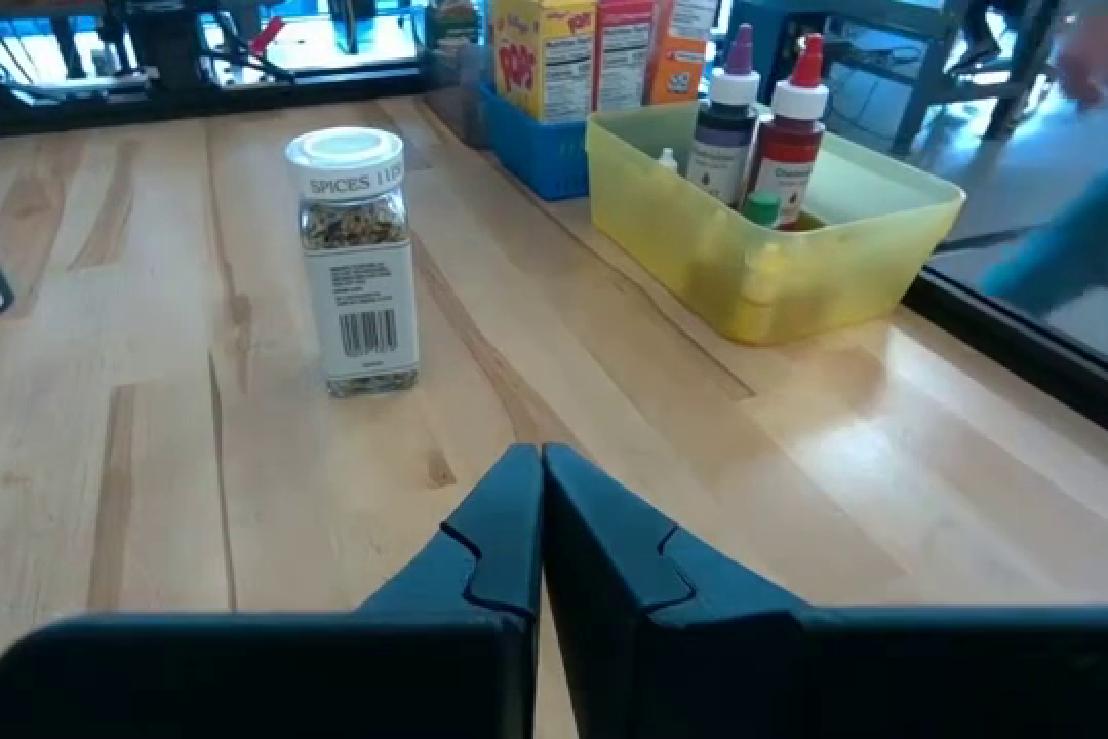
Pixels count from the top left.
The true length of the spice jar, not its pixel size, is eleven centimetres.
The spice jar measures four centimetres across.
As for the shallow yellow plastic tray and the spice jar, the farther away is the shallow yellow plastic tray.
